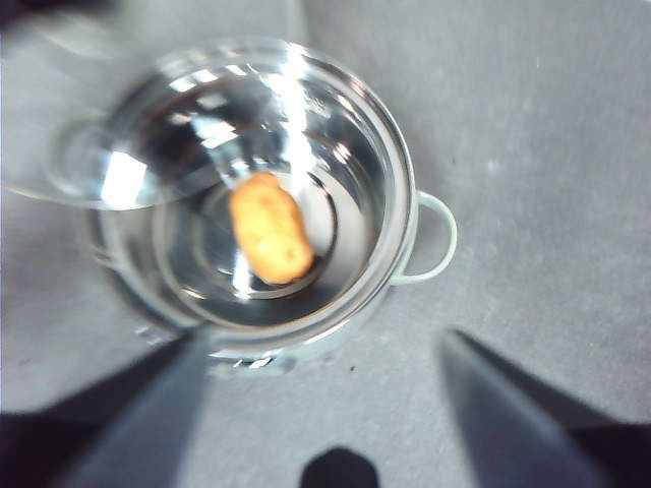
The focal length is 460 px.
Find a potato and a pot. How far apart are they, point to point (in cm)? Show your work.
Potato: at (270, 227), depth ≈ 34.8 cm
Pot: at (407, 203), depth ≈ 32.6 cm
Gap across the image ≈ 10.2 cm
Depth gap = 34.8 − 32.6 = 2.2 cm
Total distance = √(gap across the image² + depth gap²) = √(10.2² + 2.2²) = 10.4 cm
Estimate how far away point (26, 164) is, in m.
0.466
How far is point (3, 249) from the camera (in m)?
0.445
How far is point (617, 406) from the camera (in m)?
0.422
